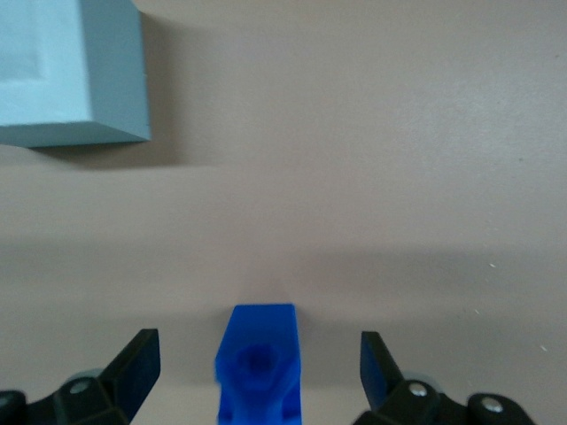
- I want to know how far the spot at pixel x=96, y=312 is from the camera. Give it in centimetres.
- approx. 25.0 cm
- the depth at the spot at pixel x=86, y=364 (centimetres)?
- approx. 25.3 cm
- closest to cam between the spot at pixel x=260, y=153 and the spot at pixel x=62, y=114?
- the spot at pixel x=62, y=114
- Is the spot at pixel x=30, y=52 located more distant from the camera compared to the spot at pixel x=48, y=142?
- no
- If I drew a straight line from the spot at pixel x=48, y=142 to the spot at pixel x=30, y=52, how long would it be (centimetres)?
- approx. 7.0 cm
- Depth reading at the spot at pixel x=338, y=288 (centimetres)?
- approx. 25.4 cm
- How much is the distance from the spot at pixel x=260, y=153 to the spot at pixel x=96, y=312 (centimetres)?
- approx. 16.8 cm
